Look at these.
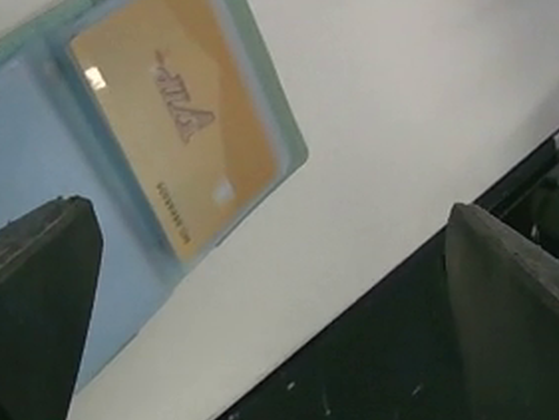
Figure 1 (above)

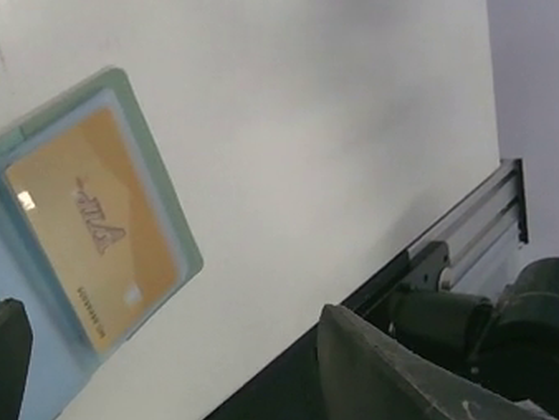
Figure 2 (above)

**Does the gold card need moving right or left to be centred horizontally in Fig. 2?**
Right

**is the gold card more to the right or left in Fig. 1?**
Left

